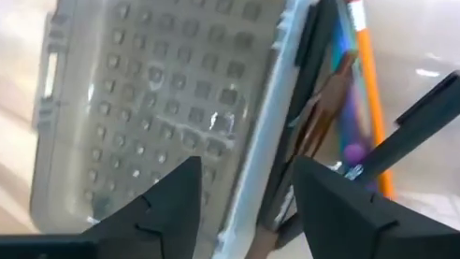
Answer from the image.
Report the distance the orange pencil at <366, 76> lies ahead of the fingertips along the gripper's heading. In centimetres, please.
5.1 centimetres
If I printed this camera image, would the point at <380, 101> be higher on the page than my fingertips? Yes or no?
yes
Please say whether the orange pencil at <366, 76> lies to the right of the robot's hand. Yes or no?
yes
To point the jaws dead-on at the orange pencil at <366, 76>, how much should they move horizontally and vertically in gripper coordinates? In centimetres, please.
5.9 centimetres to the right; 2.4 centimetres up
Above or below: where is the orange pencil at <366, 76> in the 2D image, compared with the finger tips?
above
